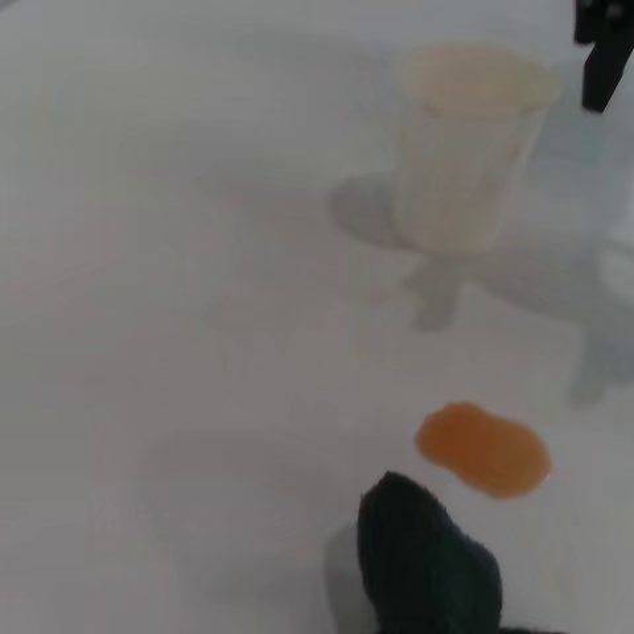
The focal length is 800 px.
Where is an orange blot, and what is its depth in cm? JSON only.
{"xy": [492, 452], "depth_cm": 29.4}
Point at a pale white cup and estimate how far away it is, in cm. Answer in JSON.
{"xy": [477, 99], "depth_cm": 37.5}
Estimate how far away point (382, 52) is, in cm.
56.3
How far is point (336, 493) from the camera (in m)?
0.272
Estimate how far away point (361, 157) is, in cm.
44.8
